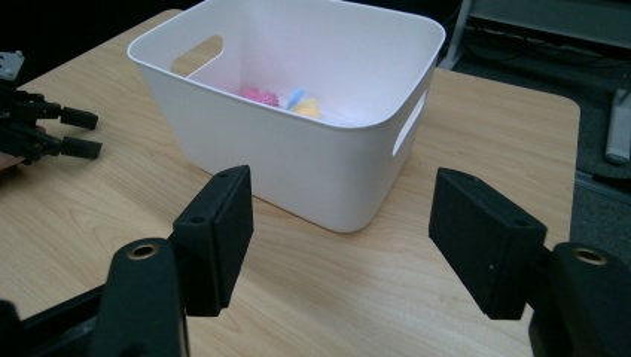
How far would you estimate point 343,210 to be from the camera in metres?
0.282

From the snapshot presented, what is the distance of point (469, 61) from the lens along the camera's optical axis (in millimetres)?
1700

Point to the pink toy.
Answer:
(258, 95)

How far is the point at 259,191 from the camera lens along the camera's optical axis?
1.088 ft

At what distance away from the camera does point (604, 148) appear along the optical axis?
49.49 inches

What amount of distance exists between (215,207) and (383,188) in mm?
235

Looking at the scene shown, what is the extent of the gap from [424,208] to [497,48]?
72.84 inches

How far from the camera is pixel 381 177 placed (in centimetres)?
26.8

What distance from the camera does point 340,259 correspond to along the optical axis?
307 mm

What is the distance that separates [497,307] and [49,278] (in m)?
0.385

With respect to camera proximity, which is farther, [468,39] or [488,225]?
[468,39]

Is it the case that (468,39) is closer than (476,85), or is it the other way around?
(476,85)

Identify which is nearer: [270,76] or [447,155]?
[447,155]

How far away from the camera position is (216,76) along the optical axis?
15.83 inches

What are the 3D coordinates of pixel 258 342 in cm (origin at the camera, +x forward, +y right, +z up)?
(26.2, -4.6, -13.4)

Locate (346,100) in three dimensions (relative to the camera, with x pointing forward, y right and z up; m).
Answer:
(0.413, 0.040, 0.099)

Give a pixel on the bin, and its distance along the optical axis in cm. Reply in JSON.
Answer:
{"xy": [298, 156], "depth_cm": 25.1}

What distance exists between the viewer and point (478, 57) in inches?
67.90

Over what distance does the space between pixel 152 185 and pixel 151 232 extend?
68 mm
